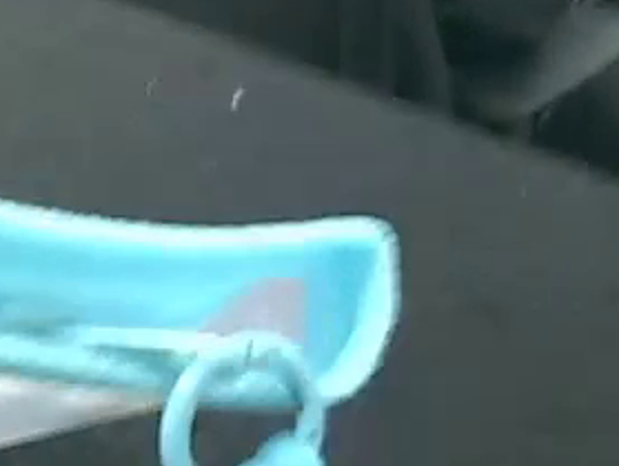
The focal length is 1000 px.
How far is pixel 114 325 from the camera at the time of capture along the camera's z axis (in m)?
0.141

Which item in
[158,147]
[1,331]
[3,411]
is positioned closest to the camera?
[1,331]

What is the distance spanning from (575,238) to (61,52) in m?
0.244

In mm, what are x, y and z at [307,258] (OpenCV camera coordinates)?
(0, 4, 157)

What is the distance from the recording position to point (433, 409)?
1.033ft

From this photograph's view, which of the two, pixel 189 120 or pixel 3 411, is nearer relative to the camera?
pixel 3 411

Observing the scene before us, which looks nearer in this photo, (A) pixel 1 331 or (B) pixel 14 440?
(A) pixel 1 331

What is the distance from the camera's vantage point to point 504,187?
426 mm

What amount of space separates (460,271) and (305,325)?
22.3cm

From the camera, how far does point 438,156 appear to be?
1.440 feet

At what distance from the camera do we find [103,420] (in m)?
0.290

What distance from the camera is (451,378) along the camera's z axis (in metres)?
0.327

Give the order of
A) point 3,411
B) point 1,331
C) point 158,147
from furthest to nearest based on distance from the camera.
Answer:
point 158,147 > point 3,411 > point 1,331

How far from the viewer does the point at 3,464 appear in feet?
0.899

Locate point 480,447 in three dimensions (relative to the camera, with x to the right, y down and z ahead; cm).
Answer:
(5.2, 6.5, 30.4)

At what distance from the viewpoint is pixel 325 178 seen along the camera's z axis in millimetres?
413

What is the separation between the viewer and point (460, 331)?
0.347 m

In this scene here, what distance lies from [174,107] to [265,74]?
0.055 m

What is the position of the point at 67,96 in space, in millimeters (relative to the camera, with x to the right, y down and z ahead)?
(-105, -59, 439)

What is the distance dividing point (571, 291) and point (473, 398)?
7.5 cm

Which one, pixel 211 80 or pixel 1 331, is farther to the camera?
pixel 211 80

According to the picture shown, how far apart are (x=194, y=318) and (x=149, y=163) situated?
0.870ft

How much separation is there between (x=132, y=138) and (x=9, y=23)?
0.113m
